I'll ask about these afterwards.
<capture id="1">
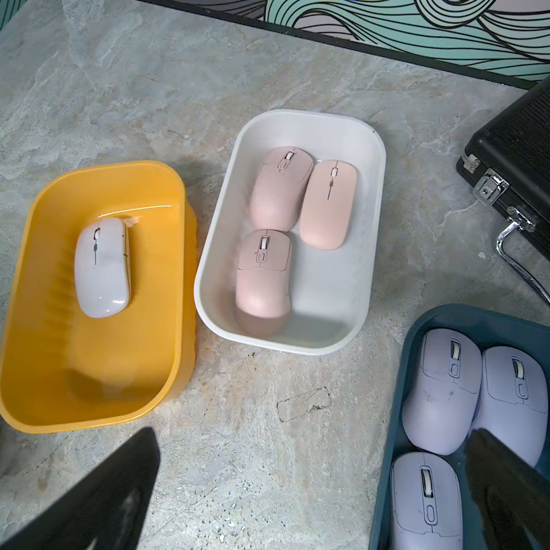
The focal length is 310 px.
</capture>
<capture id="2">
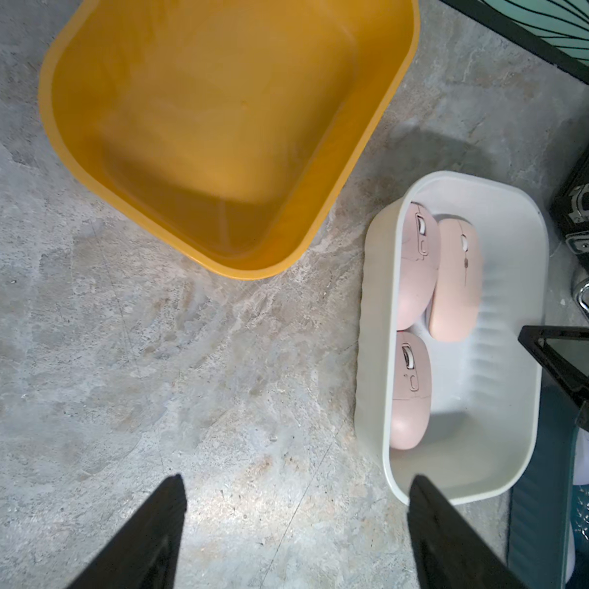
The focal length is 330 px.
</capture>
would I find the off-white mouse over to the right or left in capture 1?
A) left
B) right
A
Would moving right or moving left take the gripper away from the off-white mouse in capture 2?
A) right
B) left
B
